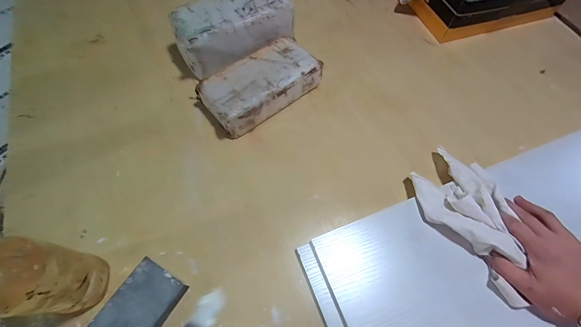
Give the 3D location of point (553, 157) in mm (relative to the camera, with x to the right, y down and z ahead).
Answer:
(492, -11, 523)

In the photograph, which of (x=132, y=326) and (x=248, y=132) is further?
(x=248, y=132)

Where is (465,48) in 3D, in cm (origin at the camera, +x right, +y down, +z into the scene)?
(38.2, -25.0, 61.0)

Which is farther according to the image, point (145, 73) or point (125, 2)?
point (125, 2)

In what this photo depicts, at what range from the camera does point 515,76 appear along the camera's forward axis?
584mm

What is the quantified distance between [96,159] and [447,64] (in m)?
0.703

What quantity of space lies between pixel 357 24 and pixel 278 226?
0.502 metres

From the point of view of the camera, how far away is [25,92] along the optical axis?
53.3 cm

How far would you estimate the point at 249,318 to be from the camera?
0.364 m

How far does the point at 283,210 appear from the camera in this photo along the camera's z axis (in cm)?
43.1

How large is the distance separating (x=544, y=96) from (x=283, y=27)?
21.56 inches

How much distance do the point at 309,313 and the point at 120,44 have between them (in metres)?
0.642

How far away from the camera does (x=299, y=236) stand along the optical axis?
1.359ft

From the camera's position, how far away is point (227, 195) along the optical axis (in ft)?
1.452

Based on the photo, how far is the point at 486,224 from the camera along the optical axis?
37.3 centimetres

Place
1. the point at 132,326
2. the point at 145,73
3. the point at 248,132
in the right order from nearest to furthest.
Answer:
1. the point at 132,326
2. the point at 248,132
3. the point at 145,73

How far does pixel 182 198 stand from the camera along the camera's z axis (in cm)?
44.1

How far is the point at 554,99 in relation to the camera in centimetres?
56.8

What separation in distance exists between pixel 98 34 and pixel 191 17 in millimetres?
286

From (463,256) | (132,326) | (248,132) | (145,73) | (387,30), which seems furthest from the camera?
(387,30)

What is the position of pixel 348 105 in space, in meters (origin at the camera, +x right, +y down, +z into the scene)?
(0.110, -0.109, 0.529)

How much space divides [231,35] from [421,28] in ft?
1.416

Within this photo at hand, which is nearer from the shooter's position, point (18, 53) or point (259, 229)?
point (259, 229)
